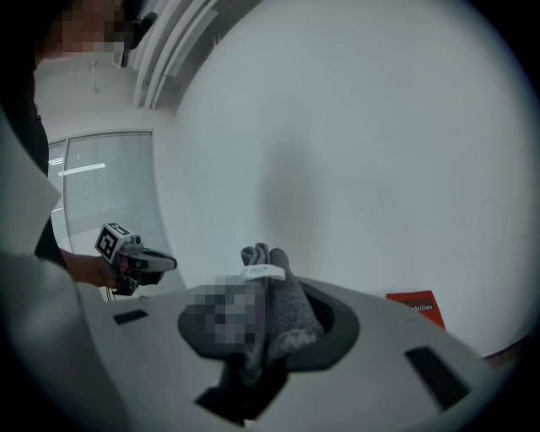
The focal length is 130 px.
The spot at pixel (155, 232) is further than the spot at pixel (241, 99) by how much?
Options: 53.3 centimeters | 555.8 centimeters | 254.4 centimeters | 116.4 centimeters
53.3 centimeters
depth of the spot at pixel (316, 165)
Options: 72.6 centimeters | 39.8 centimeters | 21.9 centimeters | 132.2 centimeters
39.8 centimeters
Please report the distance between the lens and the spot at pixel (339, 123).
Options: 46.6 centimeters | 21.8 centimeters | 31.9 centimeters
31.9 centimeters
